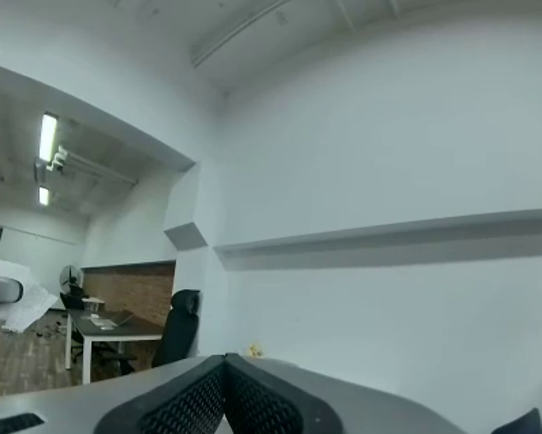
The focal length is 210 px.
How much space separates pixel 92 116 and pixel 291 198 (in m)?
1.342

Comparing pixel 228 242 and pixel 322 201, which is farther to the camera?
pixel 228 242

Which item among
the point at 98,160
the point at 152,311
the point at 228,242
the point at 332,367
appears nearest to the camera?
the point at 332,367

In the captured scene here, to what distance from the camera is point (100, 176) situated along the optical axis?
2778 millimetres

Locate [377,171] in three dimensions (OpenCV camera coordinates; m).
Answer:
(0.502, -0.222, 0.971)

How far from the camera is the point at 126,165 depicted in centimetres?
285.3

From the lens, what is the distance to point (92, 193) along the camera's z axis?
3.360m

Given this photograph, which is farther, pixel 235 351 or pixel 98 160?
pixel 98 160

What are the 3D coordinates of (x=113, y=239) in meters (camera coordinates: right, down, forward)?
(-2.511, 0.287, 2.715)

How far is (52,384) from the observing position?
2.750ft

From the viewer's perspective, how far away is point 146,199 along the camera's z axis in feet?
7.773

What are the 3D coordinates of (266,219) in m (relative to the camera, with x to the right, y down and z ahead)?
(-0.022, 0.011, 1.205)

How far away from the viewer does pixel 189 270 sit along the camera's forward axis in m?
1.377

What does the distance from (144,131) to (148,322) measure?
1771 mm

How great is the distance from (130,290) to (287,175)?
2.412 metres

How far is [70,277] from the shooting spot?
346.8cm

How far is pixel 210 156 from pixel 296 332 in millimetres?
1368

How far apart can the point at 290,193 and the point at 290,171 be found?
145mm

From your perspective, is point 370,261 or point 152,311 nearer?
point 370,261

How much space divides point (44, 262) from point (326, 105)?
6.242m

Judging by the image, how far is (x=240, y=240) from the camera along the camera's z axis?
1247 mm

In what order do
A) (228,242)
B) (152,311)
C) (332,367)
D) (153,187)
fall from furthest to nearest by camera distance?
(153,187) → (152,311) → (228,242) → (332,367)

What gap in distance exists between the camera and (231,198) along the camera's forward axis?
1424mm
